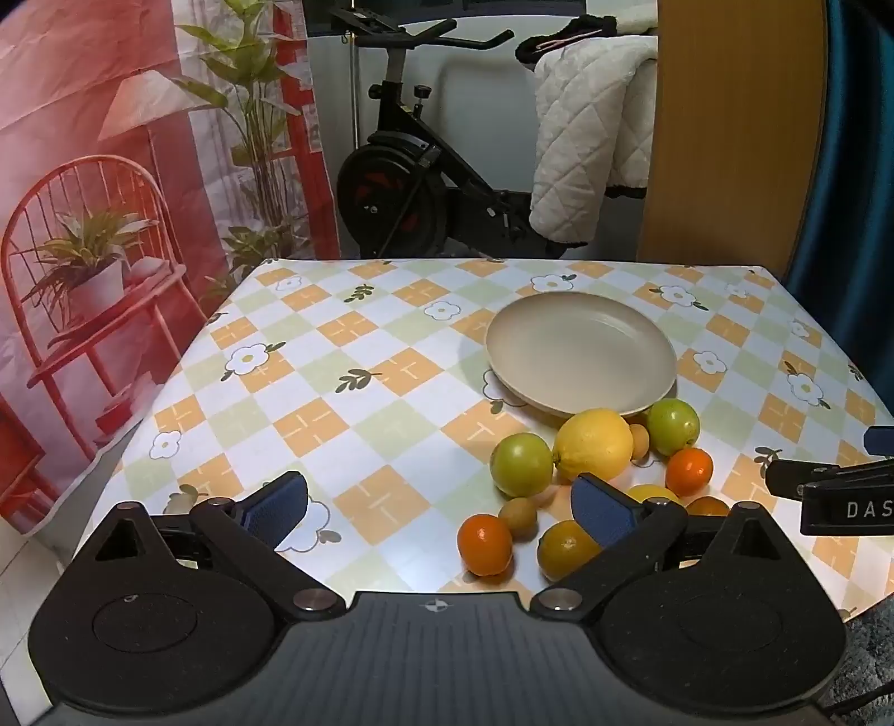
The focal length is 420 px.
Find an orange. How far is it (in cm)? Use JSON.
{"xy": [482, 538], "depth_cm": 25.2}
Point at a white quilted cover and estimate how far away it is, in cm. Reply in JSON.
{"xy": [597, 84], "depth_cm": 66.2}
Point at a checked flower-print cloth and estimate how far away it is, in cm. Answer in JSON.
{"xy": [349, 374], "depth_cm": 42.9}
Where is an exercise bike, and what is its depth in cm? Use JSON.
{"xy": [398, 208], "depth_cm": 133.7}
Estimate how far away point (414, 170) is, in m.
1.206
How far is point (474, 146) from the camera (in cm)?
137.6
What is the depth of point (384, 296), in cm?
53.9
